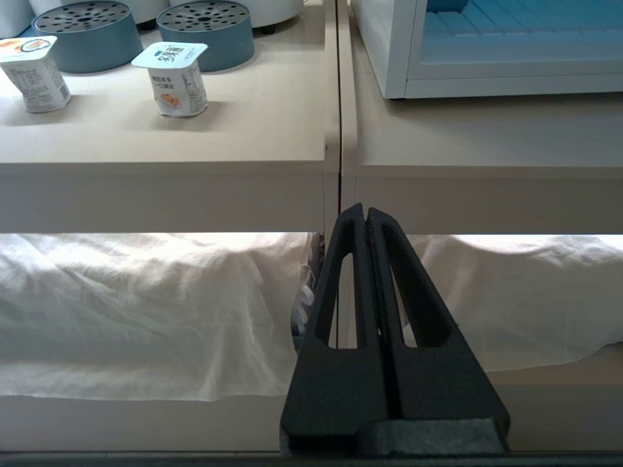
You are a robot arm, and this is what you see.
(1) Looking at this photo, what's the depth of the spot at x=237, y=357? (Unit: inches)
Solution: 29.6
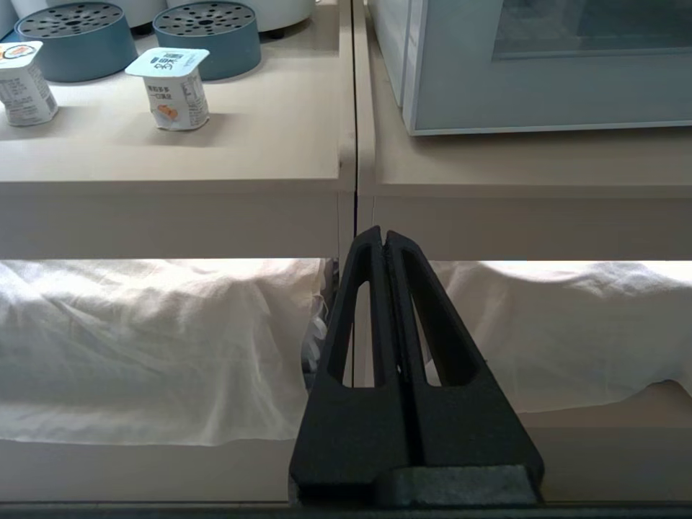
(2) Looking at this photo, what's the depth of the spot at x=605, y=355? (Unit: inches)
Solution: 30.0
